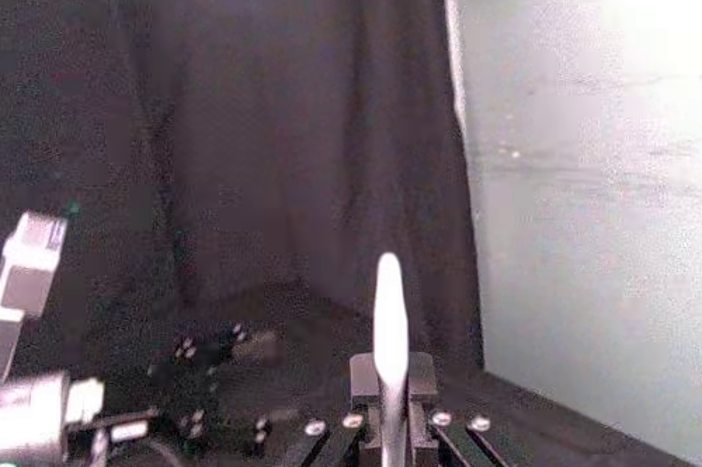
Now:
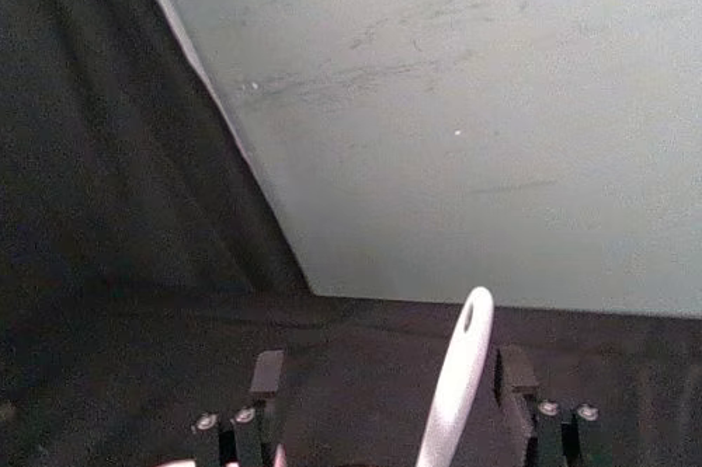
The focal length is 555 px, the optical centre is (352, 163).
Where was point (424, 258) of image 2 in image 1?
[640, 399]
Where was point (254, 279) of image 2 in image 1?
[434, 341]
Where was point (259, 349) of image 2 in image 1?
[511, 446]
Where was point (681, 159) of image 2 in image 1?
out of view
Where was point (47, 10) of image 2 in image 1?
[352, 24]
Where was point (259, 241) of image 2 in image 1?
[454, 306]
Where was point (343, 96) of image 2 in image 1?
[618, 198]
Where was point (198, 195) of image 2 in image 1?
[414, 238]
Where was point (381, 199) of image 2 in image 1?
[613, 317]
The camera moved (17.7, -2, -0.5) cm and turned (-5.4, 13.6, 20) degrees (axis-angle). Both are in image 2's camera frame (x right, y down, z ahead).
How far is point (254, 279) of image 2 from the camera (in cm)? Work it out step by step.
In image 1: (434, 341)
Lens distortion: small
With the camera's turn undone = (434, 341) rotated by (5.4, -13.6, -20) degrees = (349, 268)
Shift in x = 349 - 254 = 95 px
Pixels from centre = 349 - 352 = -3 px
Depth = (focal length × move right - pixels from centre × move ahead) / shift = (555 × 17.7 - (-3) × (-0.5)) / 95 = (9823.5 - 1.5) / 95 = 9822 / 95 = 103.4 cm
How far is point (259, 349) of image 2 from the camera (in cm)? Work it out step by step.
In image 1: (511, 446)
Lens distortion: small
With the camera's turn undone = (511, 446) rotated by (5.4, -13.6, -20) degrees = (444, 328)
Shift in x = 444 - 259 = 185 px
Pixels from centre = 444 - 352 = 92 px
Depth = (focal length × move right - pixels from centre × move ahead) / shift = (555 × 17.7 - 92 × (-0.5)) / 185 = (9823.5 - (-46)) / 185 = 9869.5 / 185 = 53.3 cm
